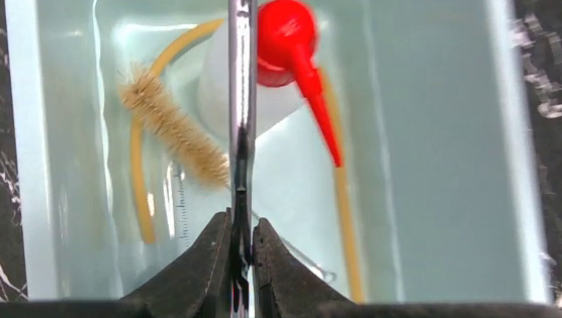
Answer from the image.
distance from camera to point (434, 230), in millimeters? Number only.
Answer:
258
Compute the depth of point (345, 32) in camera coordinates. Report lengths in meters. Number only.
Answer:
0.325
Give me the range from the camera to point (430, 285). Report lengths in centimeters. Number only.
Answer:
26.6
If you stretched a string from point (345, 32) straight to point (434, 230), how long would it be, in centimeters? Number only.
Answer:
15.5
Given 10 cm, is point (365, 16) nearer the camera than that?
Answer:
No.
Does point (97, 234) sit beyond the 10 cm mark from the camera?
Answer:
Yes.
